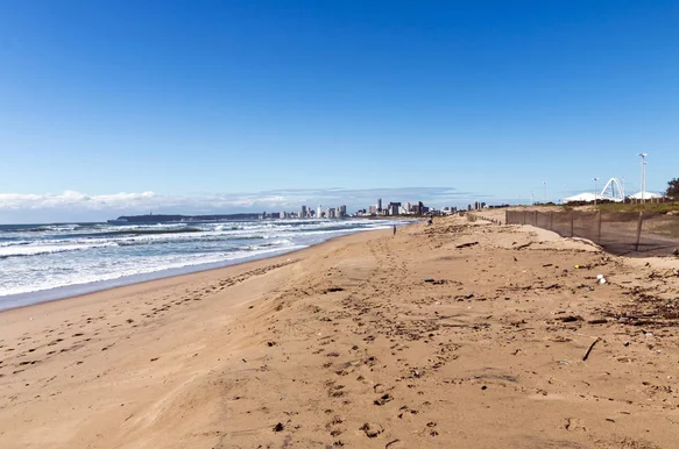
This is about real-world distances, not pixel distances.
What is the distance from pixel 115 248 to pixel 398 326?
31.0m

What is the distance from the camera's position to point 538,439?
3.05 metres

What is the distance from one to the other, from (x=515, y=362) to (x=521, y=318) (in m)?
1.99

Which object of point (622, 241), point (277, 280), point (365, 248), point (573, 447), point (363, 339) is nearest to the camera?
point (573, 447)

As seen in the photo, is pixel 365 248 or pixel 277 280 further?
pixel 365 248

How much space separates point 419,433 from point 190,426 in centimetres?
191

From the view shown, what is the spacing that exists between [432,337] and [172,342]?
4.61 m

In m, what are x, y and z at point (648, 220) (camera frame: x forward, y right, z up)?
(18.21, 13.33, 0.17)

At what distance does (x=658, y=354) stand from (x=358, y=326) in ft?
11.9

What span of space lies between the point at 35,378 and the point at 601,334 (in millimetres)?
8038

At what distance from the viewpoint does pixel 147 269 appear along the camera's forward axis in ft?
64.1

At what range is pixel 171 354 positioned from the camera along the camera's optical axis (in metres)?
6.62

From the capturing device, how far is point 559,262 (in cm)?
1152

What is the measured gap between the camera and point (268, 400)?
391 centimetres

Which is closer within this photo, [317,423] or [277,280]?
[317,423]

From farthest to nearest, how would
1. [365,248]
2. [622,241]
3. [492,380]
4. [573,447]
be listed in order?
1. [365,248]
2. [622,241]
3. [492,380]
4. [573,447]

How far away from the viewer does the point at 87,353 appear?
7437 millimetres

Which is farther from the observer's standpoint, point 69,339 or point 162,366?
point 69,339

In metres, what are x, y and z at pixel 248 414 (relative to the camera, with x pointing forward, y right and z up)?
(3.64, -0.79, -1.65)

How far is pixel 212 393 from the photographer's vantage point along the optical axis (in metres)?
4.16

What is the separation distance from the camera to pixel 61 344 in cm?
818

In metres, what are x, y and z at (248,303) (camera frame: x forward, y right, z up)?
(9.86, -2.13, -1.85)

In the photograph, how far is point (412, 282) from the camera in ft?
32.7
